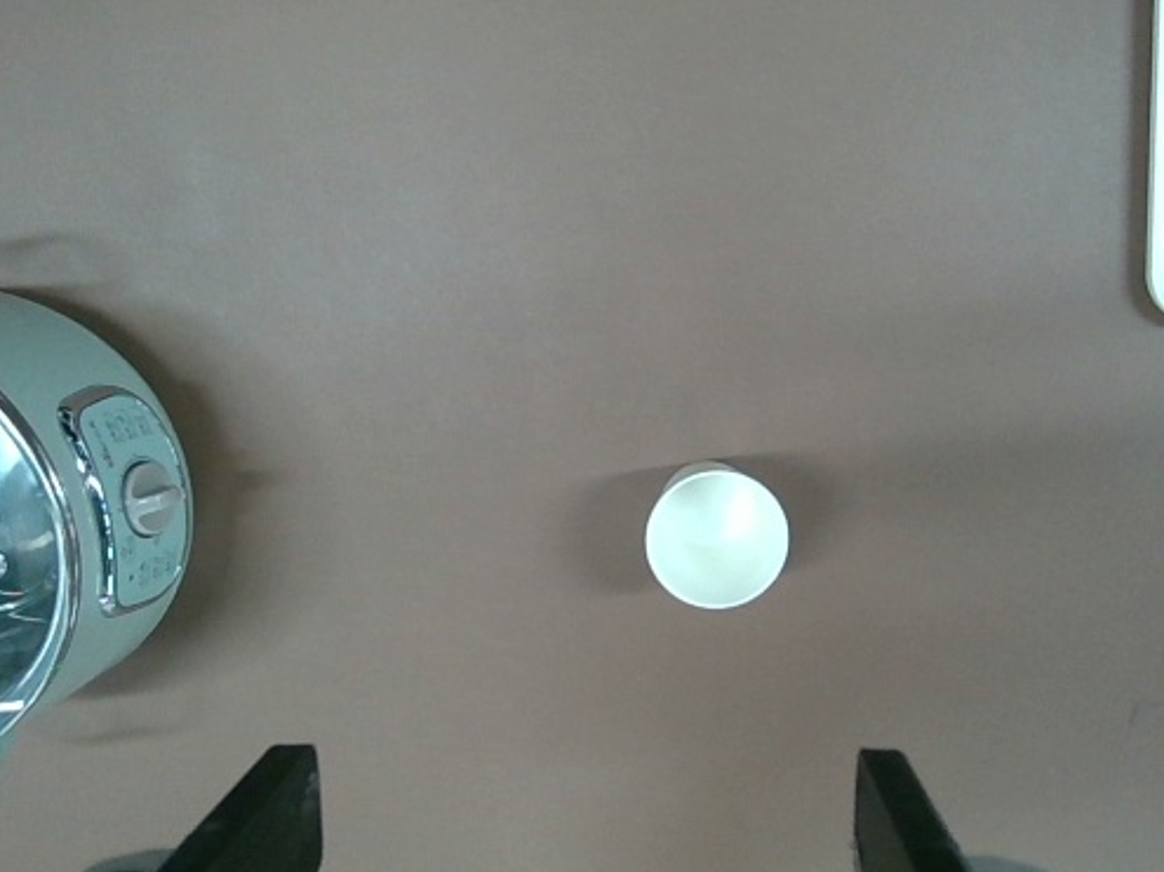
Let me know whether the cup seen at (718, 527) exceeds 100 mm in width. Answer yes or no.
No
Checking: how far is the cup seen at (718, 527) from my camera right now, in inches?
19.8 in
